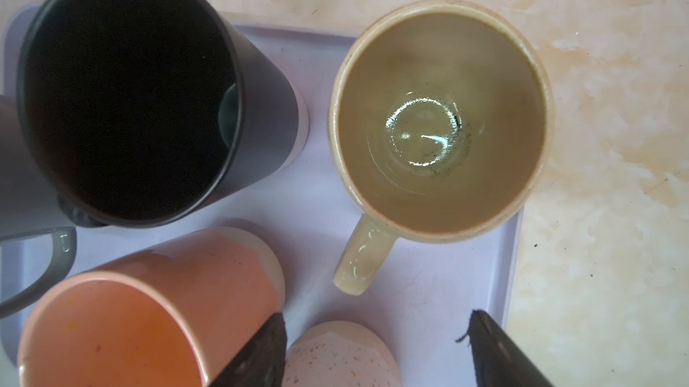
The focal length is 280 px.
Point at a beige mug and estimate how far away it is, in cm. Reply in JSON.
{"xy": [440, 124], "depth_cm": 18.0}
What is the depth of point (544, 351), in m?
0.20
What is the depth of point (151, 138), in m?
0.14
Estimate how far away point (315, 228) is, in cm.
20.3
